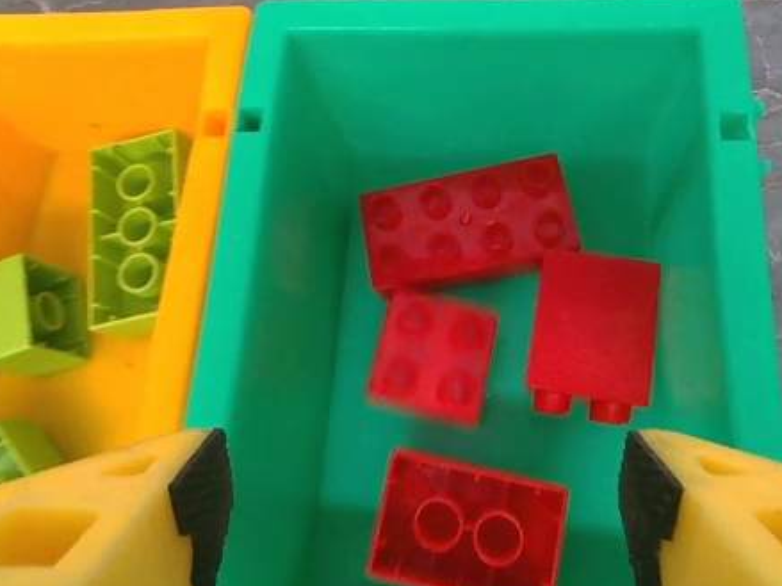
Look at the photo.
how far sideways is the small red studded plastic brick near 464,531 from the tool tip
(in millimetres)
10 millimetres right
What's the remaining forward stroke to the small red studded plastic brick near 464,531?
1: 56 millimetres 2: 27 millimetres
1
